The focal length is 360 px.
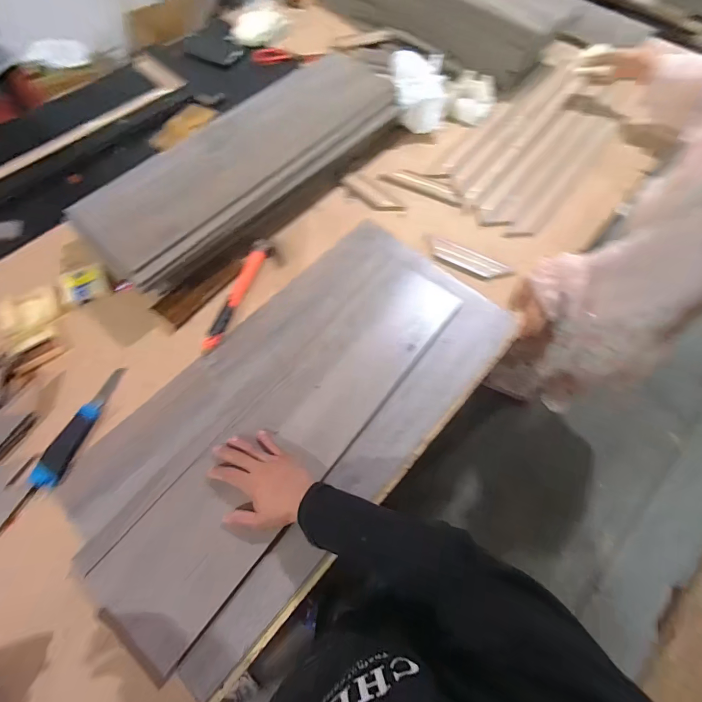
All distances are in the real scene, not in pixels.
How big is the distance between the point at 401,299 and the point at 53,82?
6.136ft

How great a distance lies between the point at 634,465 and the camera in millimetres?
1478

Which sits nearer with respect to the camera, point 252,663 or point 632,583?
point 252,663

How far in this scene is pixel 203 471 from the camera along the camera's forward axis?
1.710ft

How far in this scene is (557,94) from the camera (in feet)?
2.957

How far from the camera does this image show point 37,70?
1.478 meters

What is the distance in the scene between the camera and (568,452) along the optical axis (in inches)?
52.04

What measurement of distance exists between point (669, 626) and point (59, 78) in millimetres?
2792

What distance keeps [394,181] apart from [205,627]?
856 millimetres

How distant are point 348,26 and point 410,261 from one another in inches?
32.18

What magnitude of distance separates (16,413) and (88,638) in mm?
341

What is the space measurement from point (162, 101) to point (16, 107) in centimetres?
43.7

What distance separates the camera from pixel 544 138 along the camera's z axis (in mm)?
853

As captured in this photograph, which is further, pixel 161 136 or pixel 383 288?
pixel 161 136

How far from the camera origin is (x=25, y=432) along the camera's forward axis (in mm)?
555

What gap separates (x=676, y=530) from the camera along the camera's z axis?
1.325m

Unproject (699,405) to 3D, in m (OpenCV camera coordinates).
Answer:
(1.461, 0.227, 1.516)

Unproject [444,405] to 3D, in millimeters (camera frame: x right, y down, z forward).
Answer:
(153, 89, 592)

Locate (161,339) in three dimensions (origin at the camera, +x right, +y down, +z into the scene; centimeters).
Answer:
(-33.0, -2.0, 63.0)

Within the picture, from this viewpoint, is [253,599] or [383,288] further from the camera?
[383,288]

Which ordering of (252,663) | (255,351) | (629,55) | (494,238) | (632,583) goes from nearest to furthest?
(252,663) < (255,351) < (494,238) < (629,55) < (632,583)

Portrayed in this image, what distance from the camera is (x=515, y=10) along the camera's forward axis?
2.967ft

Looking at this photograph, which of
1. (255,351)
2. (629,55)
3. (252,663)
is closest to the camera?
(252,663)
